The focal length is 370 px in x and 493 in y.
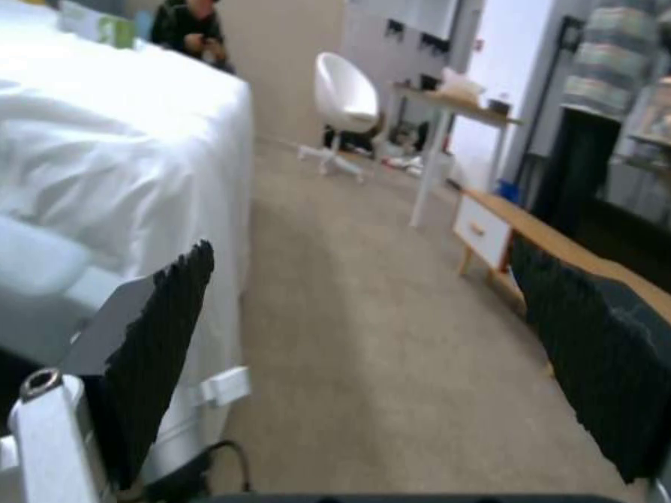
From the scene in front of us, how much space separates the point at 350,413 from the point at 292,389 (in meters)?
0.18

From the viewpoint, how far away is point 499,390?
4.465 ft

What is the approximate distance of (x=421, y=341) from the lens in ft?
4.88

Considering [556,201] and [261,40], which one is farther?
[261,40]

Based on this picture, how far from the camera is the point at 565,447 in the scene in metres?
1.21

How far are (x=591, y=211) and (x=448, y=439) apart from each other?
1309 millimetres

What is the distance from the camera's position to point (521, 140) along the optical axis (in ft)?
12.08

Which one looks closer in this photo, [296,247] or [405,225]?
[296,247]

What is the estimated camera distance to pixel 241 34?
136.50 inches

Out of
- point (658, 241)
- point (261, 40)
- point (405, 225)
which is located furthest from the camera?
point (261, 40)

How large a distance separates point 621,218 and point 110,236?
1.99 metres

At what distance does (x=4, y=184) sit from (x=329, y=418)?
31.53 inches

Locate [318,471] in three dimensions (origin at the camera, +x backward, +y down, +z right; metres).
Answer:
(-0.881, 0.400, -0.041)

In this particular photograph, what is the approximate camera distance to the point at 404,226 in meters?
2.71

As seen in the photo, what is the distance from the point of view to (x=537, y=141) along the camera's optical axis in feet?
12.01

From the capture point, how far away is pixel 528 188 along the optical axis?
12.425 ft

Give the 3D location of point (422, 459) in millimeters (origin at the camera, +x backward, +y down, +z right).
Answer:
(-1000, 429, 238)

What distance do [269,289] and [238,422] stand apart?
1.936 feet

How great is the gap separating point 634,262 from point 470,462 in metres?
1.10

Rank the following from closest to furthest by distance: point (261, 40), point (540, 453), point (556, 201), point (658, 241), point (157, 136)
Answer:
point (157, 136) → point (540, 453) → point (658, 241) → point (556, 201) → point (261, 40)

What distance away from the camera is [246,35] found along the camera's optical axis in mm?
3477

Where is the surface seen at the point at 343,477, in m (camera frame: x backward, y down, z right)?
(-0.889, 0.414, 0.019)

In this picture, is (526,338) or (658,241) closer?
(658,241)
